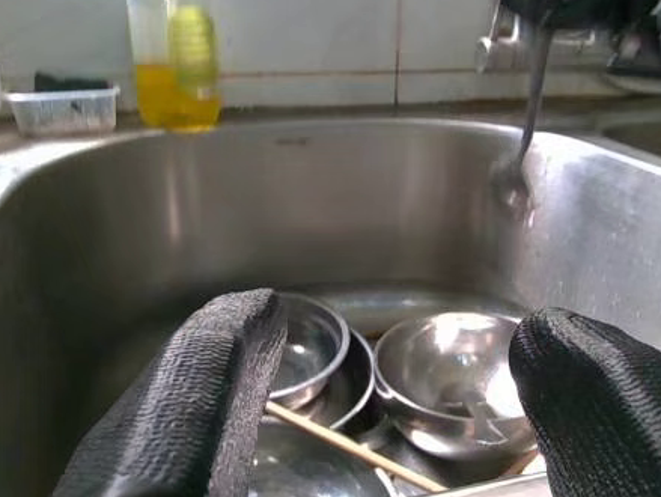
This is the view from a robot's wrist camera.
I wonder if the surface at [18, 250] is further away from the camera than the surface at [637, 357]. Yes
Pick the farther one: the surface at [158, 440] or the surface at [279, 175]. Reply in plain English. My answer is the surface at [279, 175].
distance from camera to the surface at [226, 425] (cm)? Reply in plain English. Approximately 6.6cm.
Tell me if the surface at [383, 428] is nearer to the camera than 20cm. No
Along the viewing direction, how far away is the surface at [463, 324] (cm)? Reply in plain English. 51.3cm.
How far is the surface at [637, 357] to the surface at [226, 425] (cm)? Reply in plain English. Straight line: 5.1cm.
